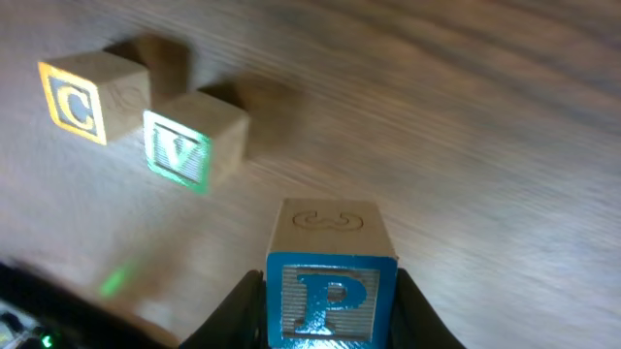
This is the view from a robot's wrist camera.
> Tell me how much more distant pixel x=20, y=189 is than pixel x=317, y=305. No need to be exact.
The additional distance from the camera to pixel x=20, y=189, beyond pixel x=317, y=305, is 17 cm.
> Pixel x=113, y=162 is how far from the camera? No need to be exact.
The image puts pixel x=113, y=162 at a depth of 19 cm.
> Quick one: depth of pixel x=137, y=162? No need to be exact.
Seen from the camera, pixel x=137, y=162 lies at a depth of 19 cm.
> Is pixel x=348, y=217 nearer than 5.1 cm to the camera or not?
No
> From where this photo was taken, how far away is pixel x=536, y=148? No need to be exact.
As far as I can tell, pixel x=536, y=148 is 11 cm from the camera.
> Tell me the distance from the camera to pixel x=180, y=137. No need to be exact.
Pixel x=180, y=137 is at a depth of 12 cm.
